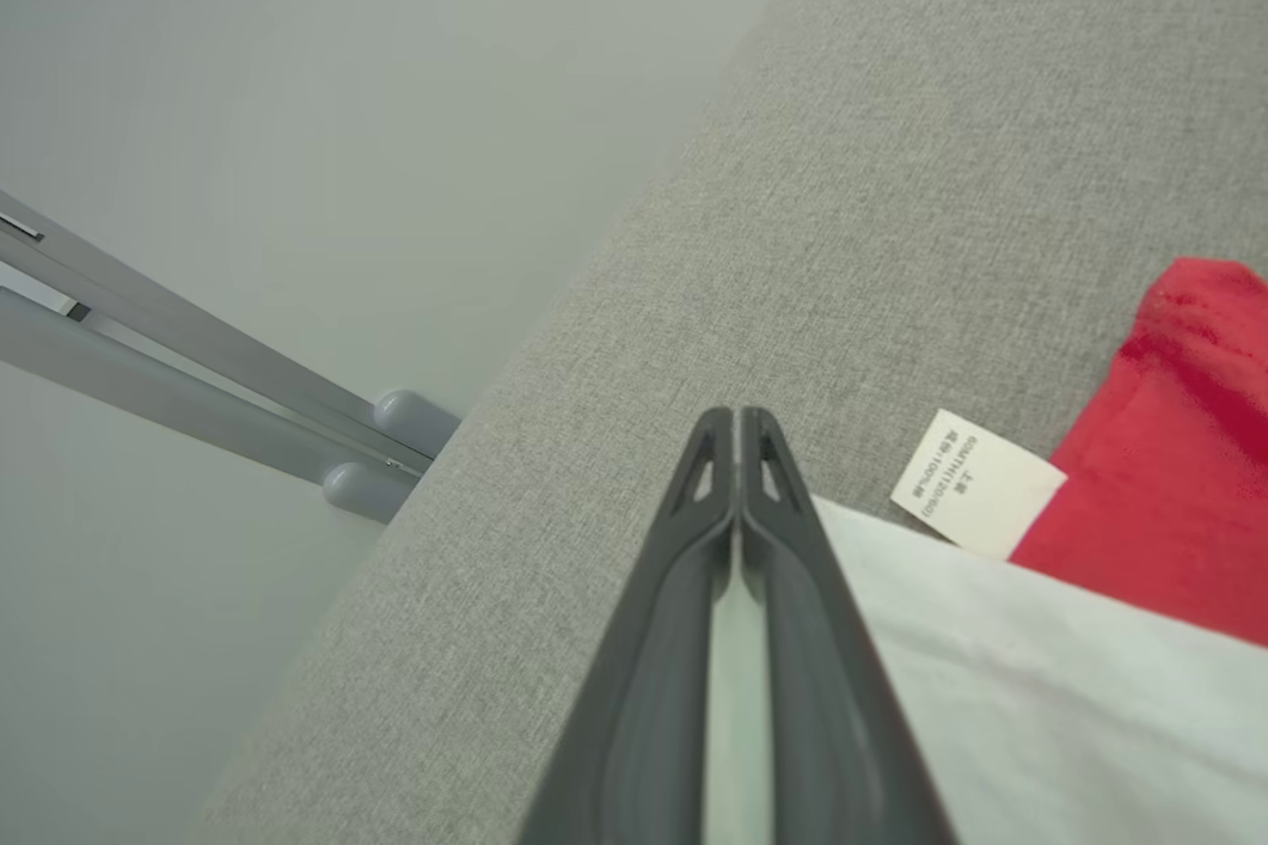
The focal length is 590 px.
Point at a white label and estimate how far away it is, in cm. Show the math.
Position in the image: (975, 482)
Endpoints: (913, 453), (1034, 521)
Apparent span = sqrt((1034 - 913)^2 + (521 - 453)^2) = 139 px
Actual span: about 3.1 cm
Depth = focal length * actual span / apparent span = 590 * 3.1 / 139 = 13.2 cm
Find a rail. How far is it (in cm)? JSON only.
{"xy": [191, 387], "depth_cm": 38.9}
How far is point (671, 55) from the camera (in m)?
0.629
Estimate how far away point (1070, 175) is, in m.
0.175
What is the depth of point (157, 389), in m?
0.373
